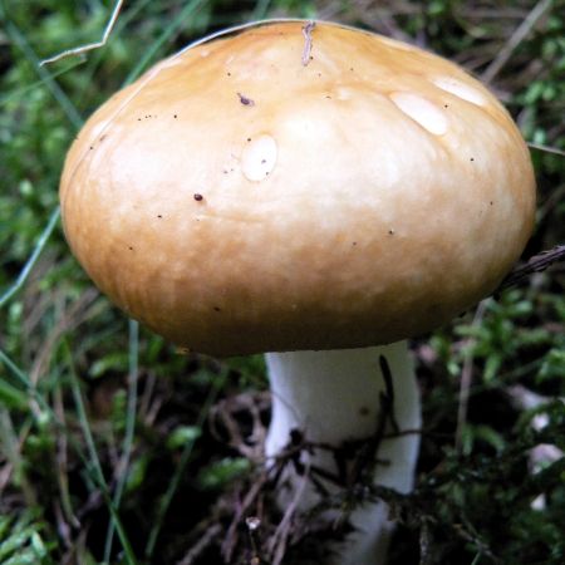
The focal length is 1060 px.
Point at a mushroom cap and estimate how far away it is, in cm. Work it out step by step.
Pixel: (298, 191)
Edges: (64, 202), (531, 180)
Apparent size = sqrt((531 - 64)^2 + (202 - 180)^2) = 468 px
Actual size: about 6.7 cm
Distance = focal length * actual size / apparent size = 1060 * 6.7 / 468 = 15.2 cm
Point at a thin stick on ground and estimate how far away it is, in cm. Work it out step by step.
Pixel: (467, 377)
Edges: (457, 450), (482, 300)
Apparent size = sqrt((482 - 457)^2 + (450 - 300)^2) = 152 px
Actual size: about 3.4 cm
Distance = focal length * actual size / apparent size = 1060 * 3.4 / 152 = 23.7 cm
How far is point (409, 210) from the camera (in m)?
0.148
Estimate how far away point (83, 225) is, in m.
0.163
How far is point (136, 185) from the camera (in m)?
0.156
